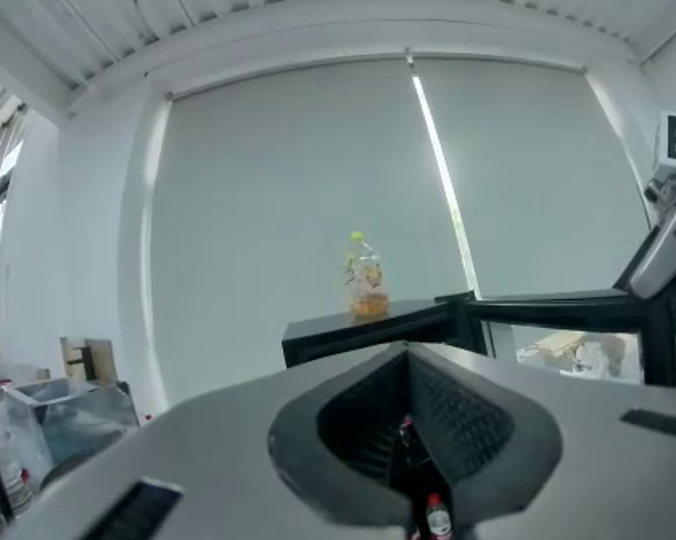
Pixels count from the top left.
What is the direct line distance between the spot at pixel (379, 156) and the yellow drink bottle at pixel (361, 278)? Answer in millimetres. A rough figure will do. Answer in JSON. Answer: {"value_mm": 915}
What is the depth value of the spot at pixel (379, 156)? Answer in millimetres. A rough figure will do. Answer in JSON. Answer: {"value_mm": 1206}
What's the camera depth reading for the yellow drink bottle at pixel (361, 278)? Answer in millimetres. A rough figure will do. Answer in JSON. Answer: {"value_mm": 563}
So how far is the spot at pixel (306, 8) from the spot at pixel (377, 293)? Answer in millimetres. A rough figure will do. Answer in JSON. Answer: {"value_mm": 1761}
